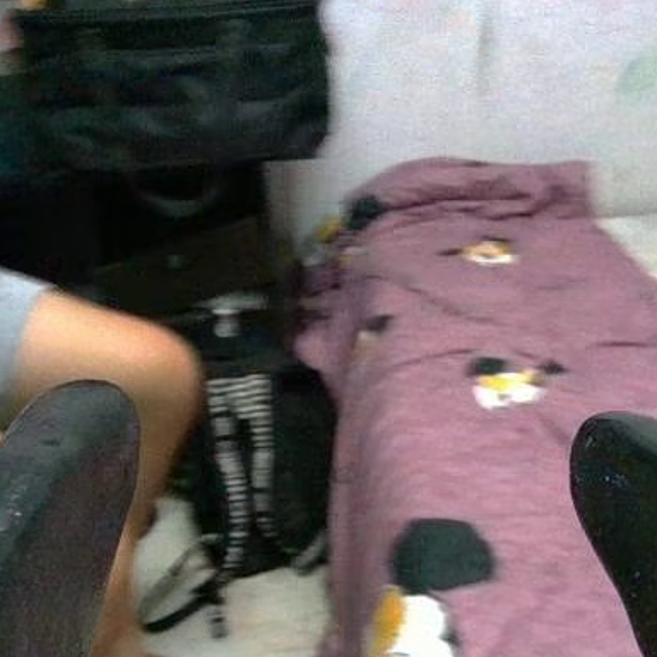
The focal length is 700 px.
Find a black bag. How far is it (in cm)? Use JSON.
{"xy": [168, 82], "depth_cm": 96.1}
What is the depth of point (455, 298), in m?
1.058
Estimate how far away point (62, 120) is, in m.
0.993
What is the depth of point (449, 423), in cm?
79.1
